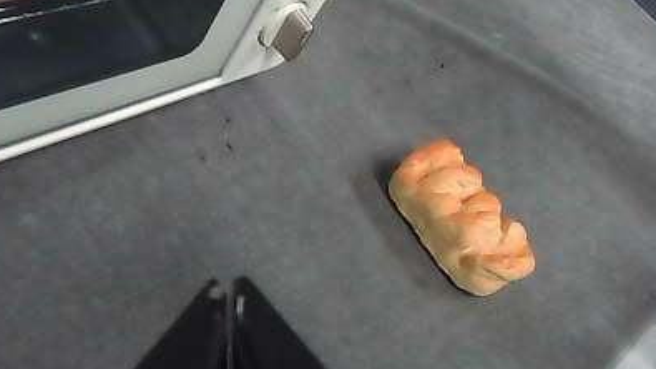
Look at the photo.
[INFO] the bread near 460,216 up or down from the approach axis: down
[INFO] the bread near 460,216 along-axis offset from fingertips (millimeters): 330
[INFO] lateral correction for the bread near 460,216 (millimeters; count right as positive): 148
